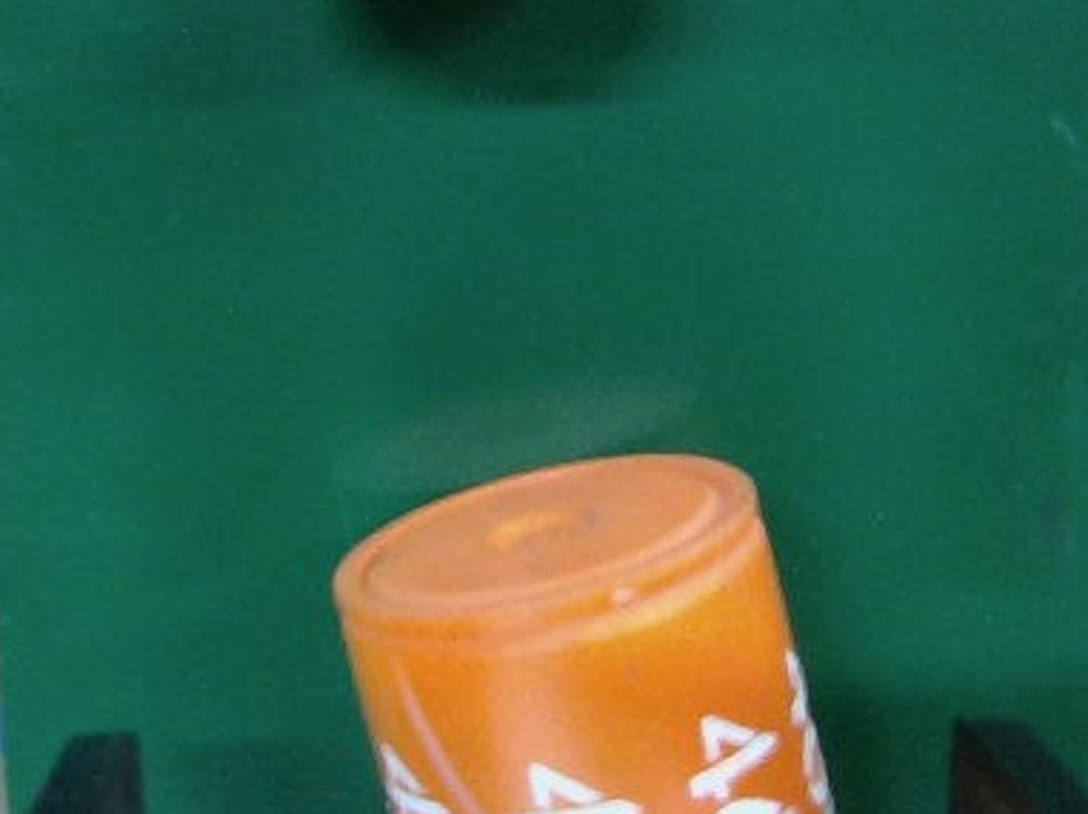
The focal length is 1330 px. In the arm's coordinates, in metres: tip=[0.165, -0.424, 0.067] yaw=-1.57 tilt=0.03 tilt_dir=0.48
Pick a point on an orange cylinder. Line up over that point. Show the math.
Orange cylinder: at (578, 672)
Going straight down, the gripper lands at: (537, 758)
Gap right in the picture ≈ 0.002 m
Gap up in the picture ≈ 0.025 m
Picture right, in the arm's axes = (cos(yaw), sin(yaw)) = (cos(-1.57), sin(-1.57)) = (0.001, -1.000)
Picture up, in the arm's axes = (-sin(yaw), cos(yaw)) = (1.000, 0.001)
Move = gap right × picture right + gap up × picture up = 0.002 × (0.001, -1.000) + 0.025 × (1.000, 0.001) = (0.025, -0.002) m
Target = tip + move = (0.165, -0.424) + (0.025, -0.002) = (0.190, -0.426) m
Length of the move = √(0.025² + (-0.002)²) = 0.025 m
Already lined up (within 0.02 m)? 0.025 ≥ 0.02, so no
